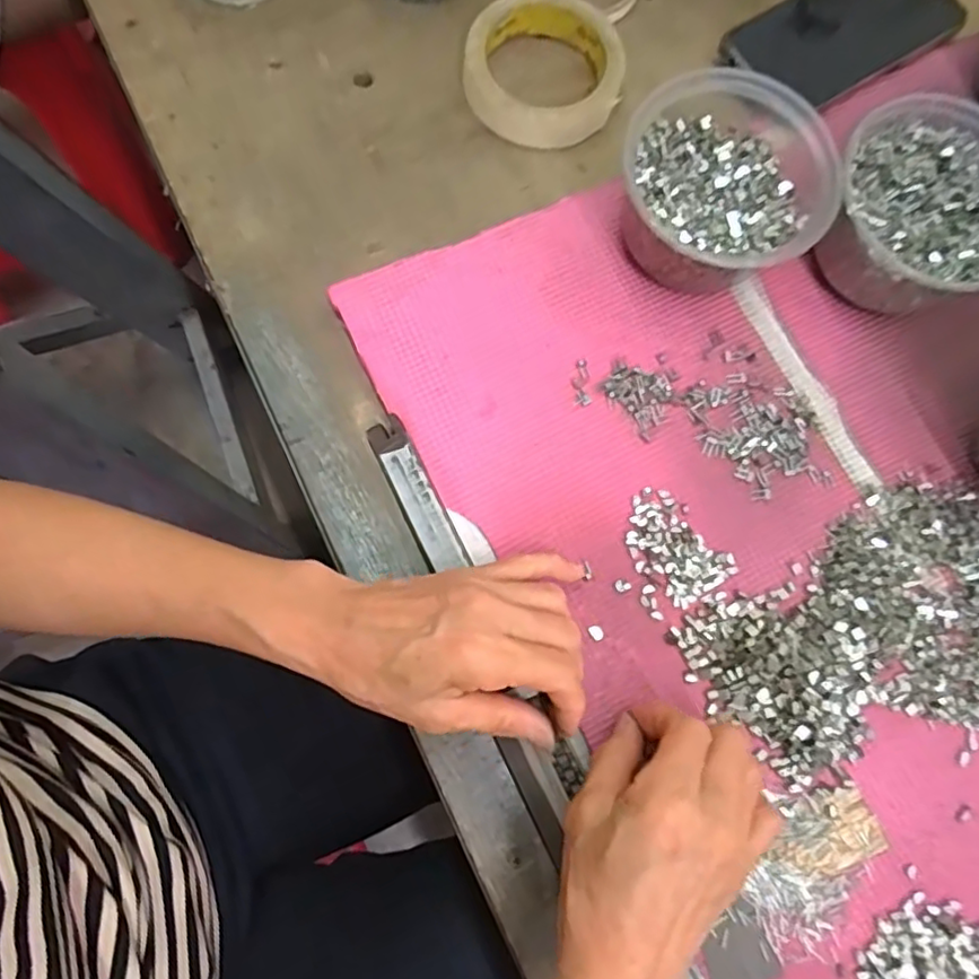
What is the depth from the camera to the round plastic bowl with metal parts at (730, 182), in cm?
39.1
